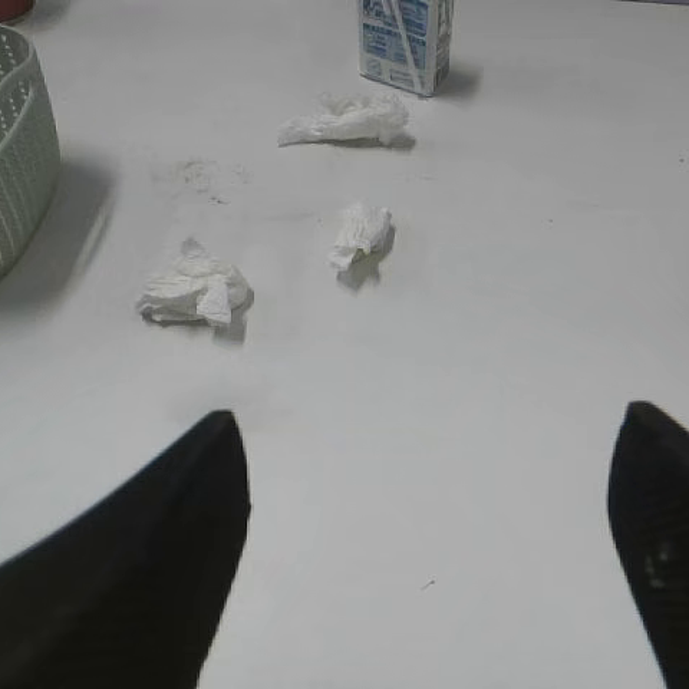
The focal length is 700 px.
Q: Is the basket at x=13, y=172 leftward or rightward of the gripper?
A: left
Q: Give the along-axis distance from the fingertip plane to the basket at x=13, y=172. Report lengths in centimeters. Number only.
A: 29.9
